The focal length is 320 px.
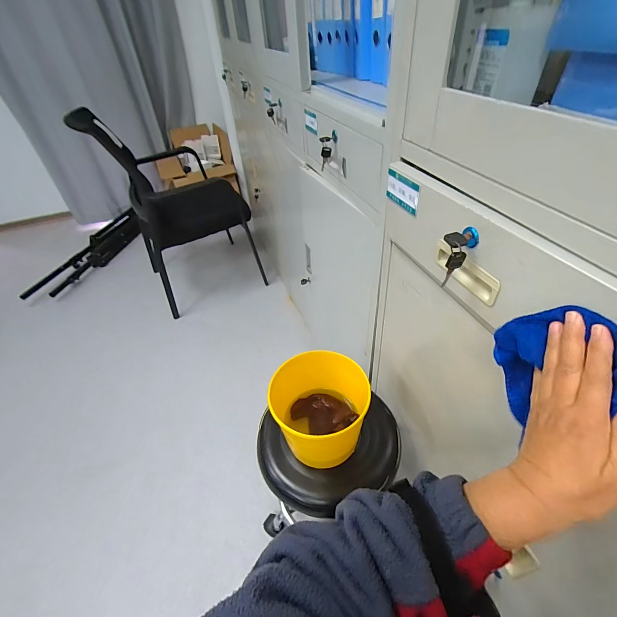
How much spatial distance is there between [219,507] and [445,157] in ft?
4.23

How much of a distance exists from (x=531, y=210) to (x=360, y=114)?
0.38 m

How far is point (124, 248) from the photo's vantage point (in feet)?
8.38

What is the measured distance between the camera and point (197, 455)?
1231 mm

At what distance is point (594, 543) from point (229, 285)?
5.965ft

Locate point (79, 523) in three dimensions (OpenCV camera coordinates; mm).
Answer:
(-725, 680, 1024)

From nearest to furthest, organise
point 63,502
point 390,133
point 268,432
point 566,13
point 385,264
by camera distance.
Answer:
point 566,13 < point 390,133 < point 385,264 < point 268,432 < point 63,502

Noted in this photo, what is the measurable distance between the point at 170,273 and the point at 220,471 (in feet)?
3.60

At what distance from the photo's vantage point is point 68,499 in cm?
104.4

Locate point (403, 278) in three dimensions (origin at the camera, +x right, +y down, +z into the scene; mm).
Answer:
(172, -54, 585)

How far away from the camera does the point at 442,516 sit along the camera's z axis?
264mm

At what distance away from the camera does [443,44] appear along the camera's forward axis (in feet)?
1.17

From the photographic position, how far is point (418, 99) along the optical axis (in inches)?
16.50

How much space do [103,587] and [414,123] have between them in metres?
1.45

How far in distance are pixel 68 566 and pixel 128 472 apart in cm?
27.7

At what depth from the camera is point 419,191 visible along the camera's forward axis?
43.5 centimetres

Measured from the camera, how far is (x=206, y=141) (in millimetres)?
2510

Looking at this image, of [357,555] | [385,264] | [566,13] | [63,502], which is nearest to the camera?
[357,555]

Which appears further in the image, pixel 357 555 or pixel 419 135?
pixel 419 135

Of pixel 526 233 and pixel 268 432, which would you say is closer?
pixel 526 233

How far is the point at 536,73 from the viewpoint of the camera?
0.40m

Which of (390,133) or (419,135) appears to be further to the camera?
(390,133)

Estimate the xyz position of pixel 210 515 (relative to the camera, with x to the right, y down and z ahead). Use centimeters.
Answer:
(-35.0, 74.0, 115.3)
